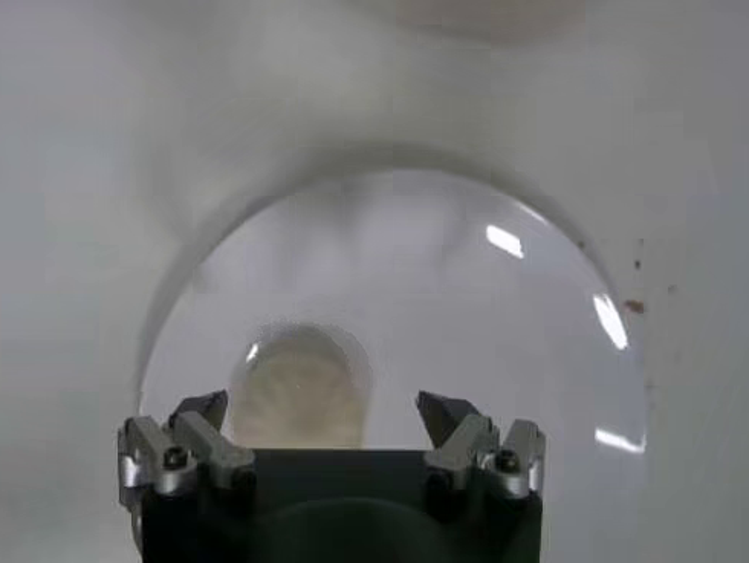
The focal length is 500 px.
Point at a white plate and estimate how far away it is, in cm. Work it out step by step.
Position in the image: (405, 257)
Edge pixels: (207, 259), (644, 421)
Size in pixels = sqrt((644 - 207)^2 + (421 - 259)^2) = 466 px
True size: about 30.8 cm
Distance from the camera = focal length * true size / size in pixels = 500 * 30.8 / 466 = 33.0 cm
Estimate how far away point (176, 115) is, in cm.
30.8
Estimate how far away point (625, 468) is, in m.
0.334
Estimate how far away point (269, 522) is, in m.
0.130
